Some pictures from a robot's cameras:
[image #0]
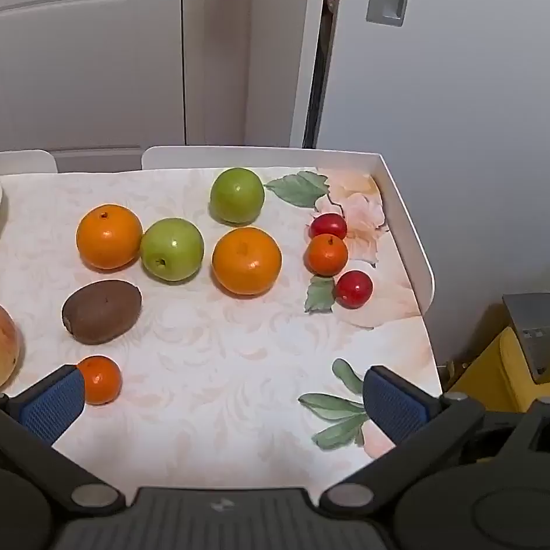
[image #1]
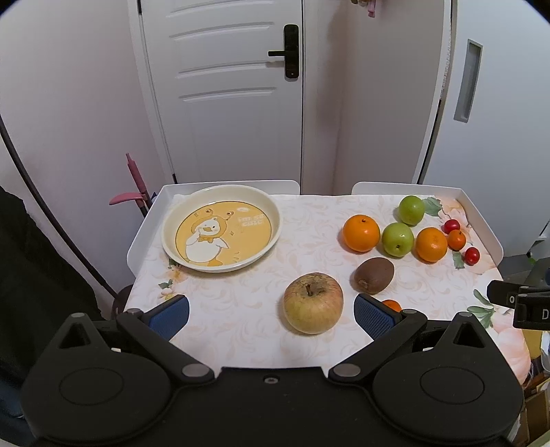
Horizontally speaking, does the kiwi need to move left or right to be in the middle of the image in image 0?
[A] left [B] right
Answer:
[B] right
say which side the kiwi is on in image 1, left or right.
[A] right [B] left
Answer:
[A] right
